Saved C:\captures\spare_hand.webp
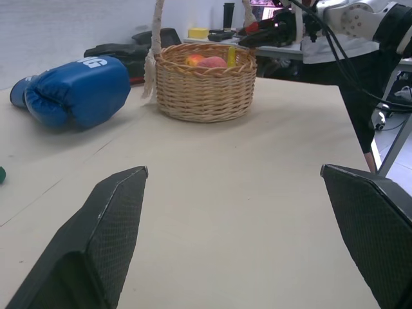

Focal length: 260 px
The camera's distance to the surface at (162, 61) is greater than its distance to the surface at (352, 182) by 14.2 inches.
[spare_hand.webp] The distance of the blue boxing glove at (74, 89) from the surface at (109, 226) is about 14.9 inches.
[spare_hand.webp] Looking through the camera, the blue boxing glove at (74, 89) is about 15.0 inches away.
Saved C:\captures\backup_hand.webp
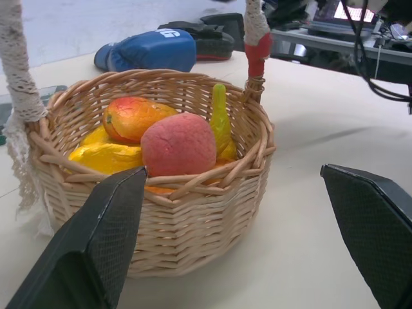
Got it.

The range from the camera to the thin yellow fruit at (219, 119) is 9.7 inches.
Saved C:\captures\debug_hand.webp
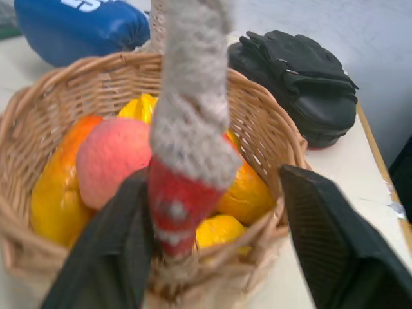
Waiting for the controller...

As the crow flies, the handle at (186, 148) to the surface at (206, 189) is 0.4 inches.
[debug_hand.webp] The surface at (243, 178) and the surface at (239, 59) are 10.2 inches apart.
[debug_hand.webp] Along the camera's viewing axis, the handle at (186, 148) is 2.3 inches out.
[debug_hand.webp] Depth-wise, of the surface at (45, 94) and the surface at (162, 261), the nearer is the surface at (162, 261).
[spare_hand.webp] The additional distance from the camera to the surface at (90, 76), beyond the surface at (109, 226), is 13.0 inches.
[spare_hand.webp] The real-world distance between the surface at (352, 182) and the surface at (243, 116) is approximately 16.4 inches.
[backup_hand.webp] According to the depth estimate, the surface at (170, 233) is 6.6 inches from the camera.
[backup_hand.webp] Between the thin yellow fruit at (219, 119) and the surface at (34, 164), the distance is 6.1 inches.
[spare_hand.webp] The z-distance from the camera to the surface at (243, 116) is 19.2 inches.
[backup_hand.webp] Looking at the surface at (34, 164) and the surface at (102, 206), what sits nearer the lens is the surface at (102, 206).
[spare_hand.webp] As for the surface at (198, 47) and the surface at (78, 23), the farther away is the surface at (78, 23).
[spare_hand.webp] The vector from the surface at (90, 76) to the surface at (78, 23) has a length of 18.4 inches.
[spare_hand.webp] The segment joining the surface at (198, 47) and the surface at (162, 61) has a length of 5.5 inches.
